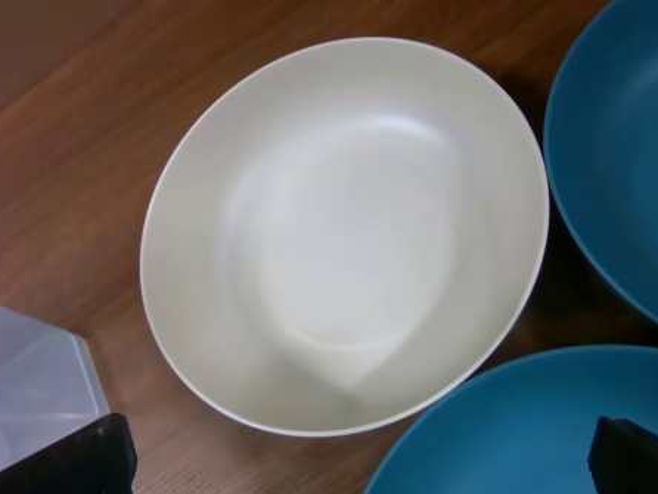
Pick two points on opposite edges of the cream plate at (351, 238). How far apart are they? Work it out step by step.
Actual span ≈ 20.2 cm
Opposite edges: (192, 388), (496, 84)
Span in pixels = √((496 − 192)² + (388 − 84)²) = 430 px
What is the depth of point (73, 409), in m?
0.259
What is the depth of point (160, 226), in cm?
25.6
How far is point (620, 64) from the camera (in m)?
0.241
